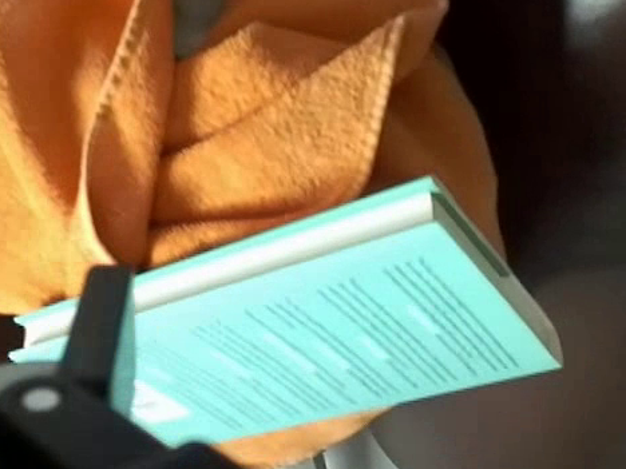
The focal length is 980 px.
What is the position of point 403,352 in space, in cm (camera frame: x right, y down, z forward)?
(4.3, 5.8, 49.6)

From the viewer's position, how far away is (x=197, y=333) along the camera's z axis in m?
0.476

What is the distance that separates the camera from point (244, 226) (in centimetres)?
46.9

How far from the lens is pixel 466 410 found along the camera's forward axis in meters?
0.753

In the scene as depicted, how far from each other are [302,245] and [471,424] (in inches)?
14.54

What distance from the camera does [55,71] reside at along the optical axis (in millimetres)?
465

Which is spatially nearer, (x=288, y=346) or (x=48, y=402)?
(x=48, y=402)

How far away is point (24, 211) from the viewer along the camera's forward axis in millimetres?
490

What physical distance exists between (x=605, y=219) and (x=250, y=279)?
23.2 centimetres

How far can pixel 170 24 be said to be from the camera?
478 millimetres

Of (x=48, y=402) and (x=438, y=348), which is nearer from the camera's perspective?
(x=48, y=402)

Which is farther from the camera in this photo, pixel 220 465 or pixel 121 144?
pixel 121 144

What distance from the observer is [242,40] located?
1.498ft

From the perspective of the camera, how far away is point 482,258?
0.446 meters

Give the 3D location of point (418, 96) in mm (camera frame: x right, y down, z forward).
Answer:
(51, -69, 493)

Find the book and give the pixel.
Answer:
[335, 322]

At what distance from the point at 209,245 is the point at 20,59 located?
128mm

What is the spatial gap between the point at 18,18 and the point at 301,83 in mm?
140
